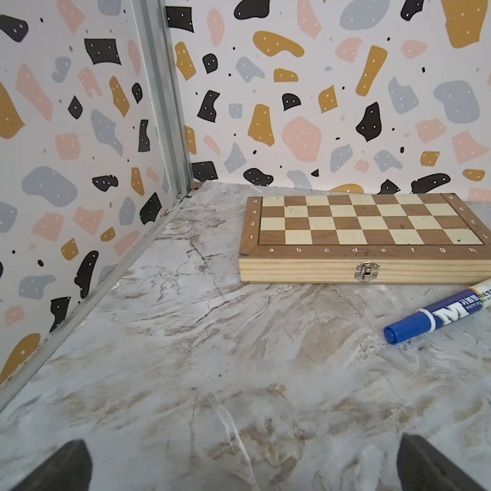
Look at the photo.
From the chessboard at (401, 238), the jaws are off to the left as seen in the photo.
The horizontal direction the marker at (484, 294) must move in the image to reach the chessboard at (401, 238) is left.
